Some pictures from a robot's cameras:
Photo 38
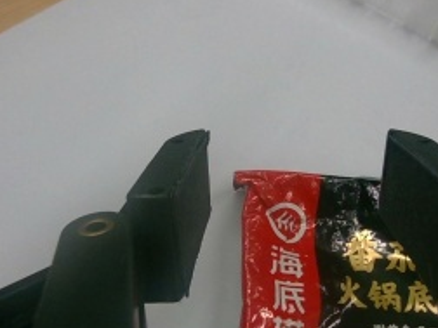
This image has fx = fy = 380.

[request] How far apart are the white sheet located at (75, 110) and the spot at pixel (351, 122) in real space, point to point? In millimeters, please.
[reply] ~204 millimetres.
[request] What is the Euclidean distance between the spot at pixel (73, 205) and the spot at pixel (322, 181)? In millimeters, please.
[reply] ~151 millimetres.
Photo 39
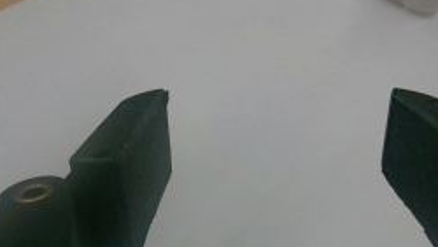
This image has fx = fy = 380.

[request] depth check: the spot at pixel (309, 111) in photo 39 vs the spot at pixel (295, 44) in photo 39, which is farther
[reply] The spot at pixel (295, 44) in photo 39.
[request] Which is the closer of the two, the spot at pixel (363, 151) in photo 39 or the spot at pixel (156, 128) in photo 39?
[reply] The spot at pixel (156, 128) in photo 39.
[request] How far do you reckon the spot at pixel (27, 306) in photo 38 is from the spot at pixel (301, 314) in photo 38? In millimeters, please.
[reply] ~146 millimetres.
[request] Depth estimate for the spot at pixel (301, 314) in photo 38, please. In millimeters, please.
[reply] ~185 millimetres.
